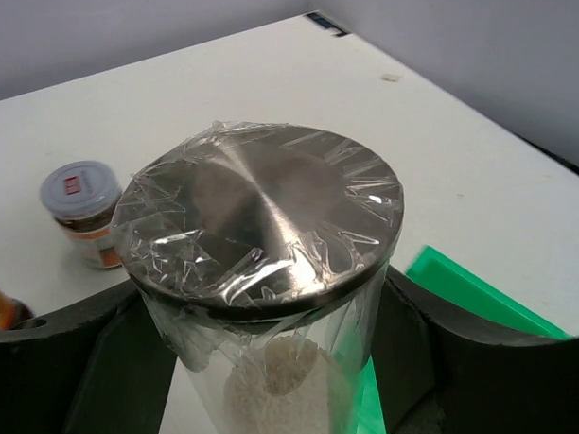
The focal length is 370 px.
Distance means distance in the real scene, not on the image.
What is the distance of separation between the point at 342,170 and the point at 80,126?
20.83 inches

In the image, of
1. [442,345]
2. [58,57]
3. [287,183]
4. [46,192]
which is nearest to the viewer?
[442,345]

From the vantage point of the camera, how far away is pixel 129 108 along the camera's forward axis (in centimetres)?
54.2

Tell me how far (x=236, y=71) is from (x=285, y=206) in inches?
23.11

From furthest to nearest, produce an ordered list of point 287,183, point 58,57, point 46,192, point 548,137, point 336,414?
point 58,57, point 548,137, point 46,192, point 336,414, point 287,183

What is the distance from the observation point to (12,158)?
1.540 feet

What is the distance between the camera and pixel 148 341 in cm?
10.5

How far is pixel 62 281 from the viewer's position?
0.366m

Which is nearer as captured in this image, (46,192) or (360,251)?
(360,251)

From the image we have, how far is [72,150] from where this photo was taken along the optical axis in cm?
48.2

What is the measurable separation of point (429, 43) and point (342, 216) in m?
0.646

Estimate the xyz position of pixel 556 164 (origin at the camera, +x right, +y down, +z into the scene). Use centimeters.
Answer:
(36.9, -7.2, 50.2)

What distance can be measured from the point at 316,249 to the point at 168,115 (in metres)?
0.516

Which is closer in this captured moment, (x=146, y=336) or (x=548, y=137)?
(x=146, y=336)

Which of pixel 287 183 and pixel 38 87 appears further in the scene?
pixel 38 87

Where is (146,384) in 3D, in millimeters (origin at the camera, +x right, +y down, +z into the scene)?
(-40, 47, 104)

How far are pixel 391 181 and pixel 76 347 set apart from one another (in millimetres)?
78

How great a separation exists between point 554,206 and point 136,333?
1.695ft

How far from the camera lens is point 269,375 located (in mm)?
89

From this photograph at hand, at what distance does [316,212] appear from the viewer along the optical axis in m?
0.083

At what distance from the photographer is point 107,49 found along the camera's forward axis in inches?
24.16

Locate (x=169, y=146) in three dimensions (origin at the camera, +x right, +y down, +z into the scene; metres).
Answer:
(-0.159, -0.095, 0.495)

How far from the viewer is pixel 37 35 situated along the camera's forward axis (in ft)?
1.787
